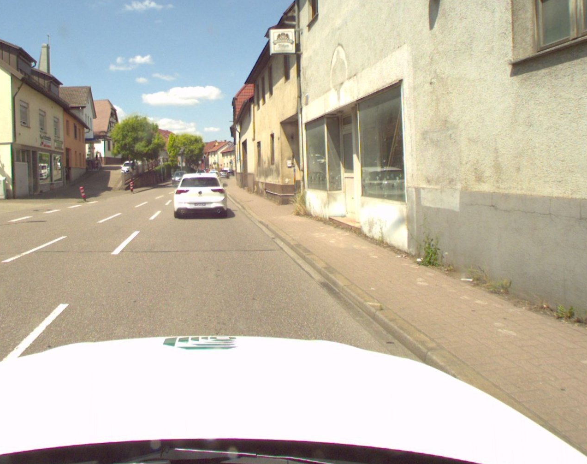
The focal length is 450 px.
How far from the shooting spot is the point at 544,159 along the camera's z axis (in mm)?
4641

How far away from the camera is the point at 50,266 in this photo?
6.53 metres

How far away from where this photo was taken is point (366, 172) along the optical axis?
8806 mm

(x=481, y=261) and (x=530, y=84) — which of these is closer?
(x=530, y=84)

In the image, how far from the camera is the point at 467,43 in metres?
5.50

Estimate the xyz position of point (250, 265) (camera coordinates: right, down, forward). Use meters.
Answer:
(-0.74, 0.53, 7.40)

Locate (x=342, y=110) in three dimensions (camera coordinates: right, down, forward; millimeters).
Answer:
(1056, -2762, 10464)

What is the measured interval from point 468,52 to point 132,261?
5.59 m

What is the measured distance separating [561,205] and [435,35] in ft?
9.25

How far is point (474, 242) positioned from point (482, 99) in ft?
5.19

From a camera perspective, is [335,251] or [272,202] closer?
[335,251]

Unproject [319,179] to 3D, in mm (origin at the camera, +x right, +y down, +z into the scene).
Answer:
(581, -1381, 12001)

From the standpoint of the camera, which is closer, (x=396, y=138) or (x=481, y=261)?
(x=481, y=261)

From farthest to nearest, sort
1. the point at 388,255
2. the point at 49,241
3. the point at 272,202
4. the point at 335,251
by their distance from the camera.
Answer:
the point at 272,202, the point at 49,241, the point at 335,251, the point at 388,255

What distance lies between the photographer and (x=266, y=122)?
770 inches

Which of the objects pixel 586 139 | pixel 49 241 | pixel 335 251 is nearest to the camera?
pixel 586 139

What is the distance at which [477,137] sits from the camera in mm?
5515

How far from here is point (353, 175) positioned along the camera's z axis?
10.4m

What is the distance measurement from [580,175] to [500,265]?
1318 mm

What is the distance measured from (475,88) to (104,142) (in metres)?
66.1

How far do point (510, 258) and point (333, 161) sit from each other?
254 inches

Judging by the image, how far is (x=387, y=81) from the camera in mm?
7535

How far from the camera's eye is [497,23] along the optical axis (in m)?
4.98
